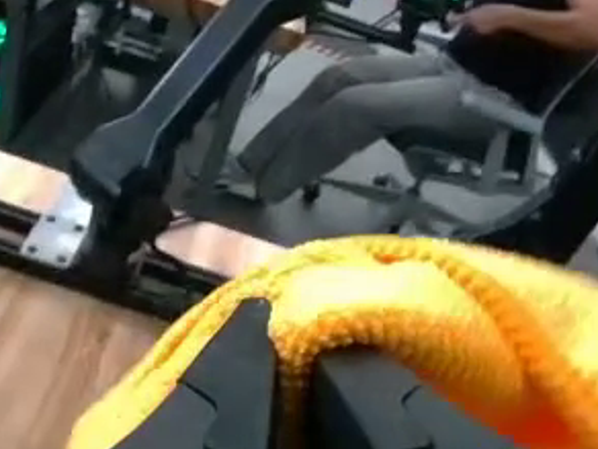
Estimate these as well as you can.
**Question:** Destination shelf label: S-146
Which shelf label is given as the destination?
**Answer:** S-146

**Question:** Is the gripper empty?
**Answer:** No, it's holding something.

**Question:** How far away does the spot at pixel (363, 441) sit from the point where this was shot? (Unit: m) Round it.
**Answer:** 0.07

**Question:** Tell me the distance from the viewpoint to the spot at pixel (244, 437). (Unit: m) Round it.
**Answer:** 0.06

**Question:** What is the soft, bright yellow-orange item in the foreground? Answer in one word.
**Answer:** Cloth

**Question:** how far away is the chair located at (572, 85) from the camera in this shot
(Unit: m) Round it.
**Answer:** 2.03

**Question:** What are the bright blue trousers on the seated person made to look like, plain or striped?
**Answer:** The seated person's trousers are grey, not bright blue, and they look plain.

